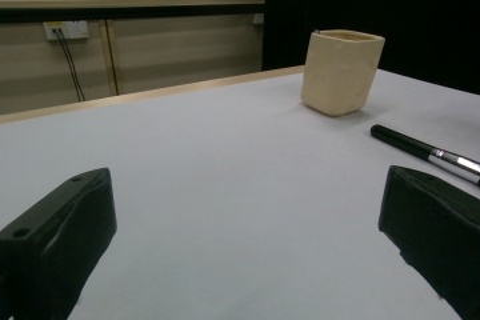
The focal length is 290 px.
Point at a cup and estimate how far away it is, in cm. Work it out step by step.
Location: (342, 70)
Edges: (304, 65), (373, 79)
Apparent size = √((373 − 304)² + (79 − 65)²) = 70 px
True size ≈ 10.0 cm
Distance from the camera = focal length × true size / apparent size = 290 × 10.0 / 70 = 41.4 cm
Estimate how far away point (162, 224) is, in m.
0.24
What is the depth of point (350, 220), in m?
0.25
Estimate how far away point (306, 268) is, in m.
0.21
